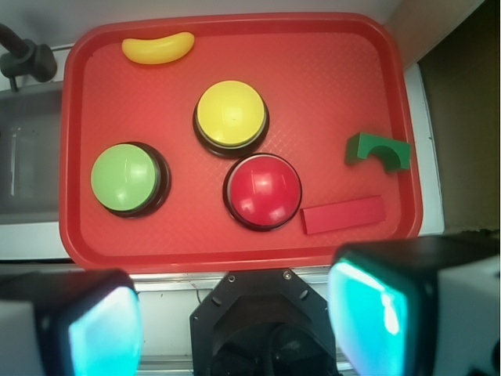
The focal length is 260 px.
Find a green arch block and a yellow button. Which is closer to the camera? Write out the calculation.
Green arch block: pixel (378, 150), depth ≈ 29.0 cm
Yellow button: pixel (231, 116), depth ≈ 26.2 cm
Comparison: 26.2 < 29.0
Answer: yellow button
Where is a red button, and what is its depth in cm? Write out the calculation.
Location: (262, 189)
Edges: (263, 154), (263, 230)
Size in the image = 230 - 154 = 76 px
Actual size ≈ 8.1 cm
Depth = focal length * actual size / size in the image = 260 * 8.1 / 76 = 27.7 cm
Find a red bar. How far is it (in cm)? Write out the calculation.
Location: (345, 214)
Edges: (303, 222), (384, 208)
Size in the image = sqrt((384 - 303)^2 + (222 - 208)^2) = 82 px
Actual size ≈ 9.6 cm
Depth = focal length * actual size / size in the image = 260 * 9.6 / 82 = 30.4 cm
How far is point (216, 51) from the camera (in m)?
0.31
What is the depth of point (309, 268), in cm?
28.9
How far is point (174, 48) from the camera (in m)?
0.29
